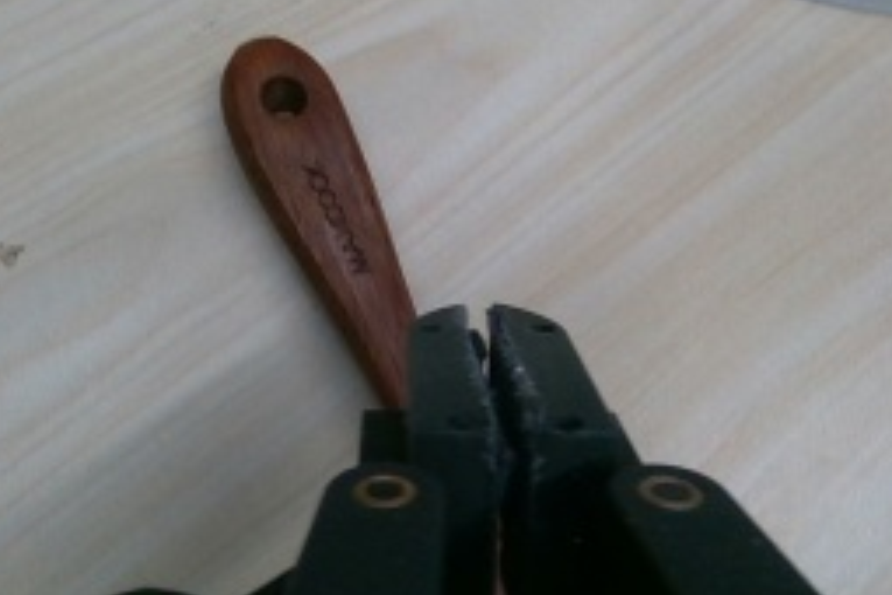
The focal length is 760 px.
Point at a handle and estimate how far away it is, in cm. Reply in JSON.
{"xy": [285, 120], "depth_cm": 15.3}
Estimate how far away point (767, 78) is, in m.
0.18
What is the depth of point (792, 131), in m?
0.18
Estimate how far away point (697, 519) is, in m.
0.07
